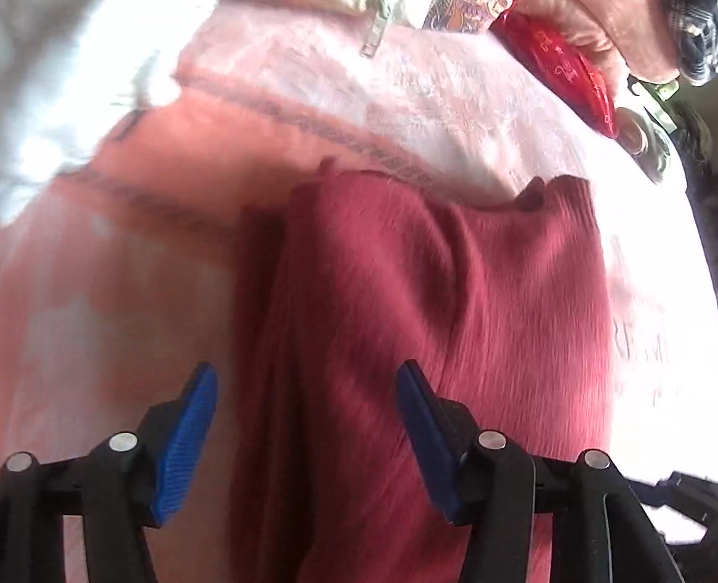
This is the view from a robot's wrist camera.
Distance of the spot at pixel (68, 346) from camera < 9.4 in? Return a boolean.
true
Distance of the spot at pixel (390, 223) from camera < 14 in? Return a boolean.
true
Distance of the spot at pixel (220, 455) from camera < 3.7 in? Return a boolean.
false
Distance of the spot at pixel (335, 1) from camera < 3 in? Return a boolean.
false
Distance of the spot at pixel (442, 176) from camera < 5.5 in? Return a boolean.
false
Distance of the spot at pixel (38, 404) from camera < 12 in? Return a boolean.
true
